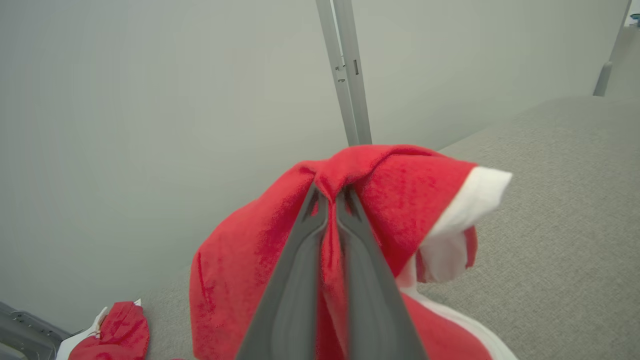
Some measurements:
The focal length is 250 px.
### Guess how far the spot at (314, 54) is from the lens. Answer in cm.
53.9 centimeters, roughly.

### How far does the spot at (185, 181) sit from the spot at (497, 116) in cm?
They're about 98.3 centimeters apart.

### The spot at (99, 259) to the spot at (161, 110), how far in cm?
About 44.0 centimeters apart.

